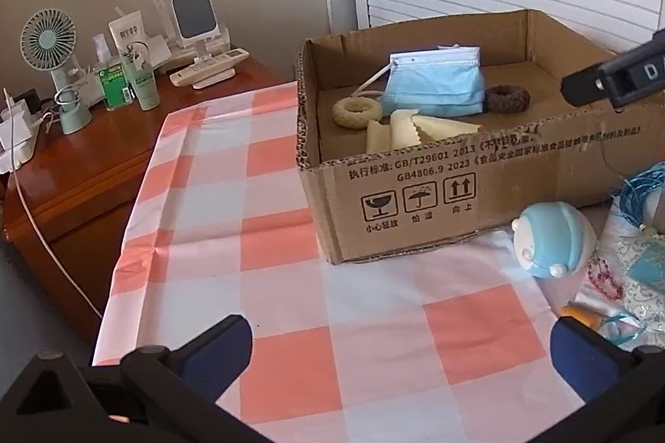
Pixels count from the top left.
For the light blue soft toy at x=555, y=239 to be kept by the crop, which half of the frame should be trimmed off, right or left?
left
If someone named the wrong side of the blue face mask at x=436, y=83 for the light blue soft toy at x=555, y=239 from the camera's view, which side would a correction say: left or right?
right
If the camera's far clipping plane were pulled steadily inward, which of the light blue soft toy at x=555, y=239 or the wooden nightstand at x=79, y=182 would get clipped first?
the wooden nightstand
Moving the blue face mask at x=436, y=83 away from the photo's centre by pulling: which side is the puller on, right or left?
right
